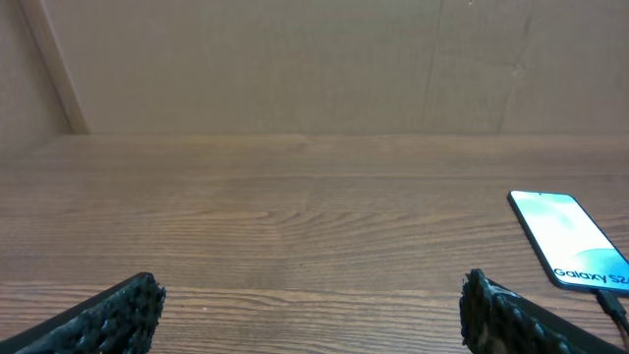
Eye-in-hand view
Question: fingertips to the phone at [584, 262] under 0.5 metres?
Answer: yes

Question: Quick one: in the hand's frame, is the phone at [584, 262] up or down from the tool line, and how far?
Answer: down by 0.140 metres

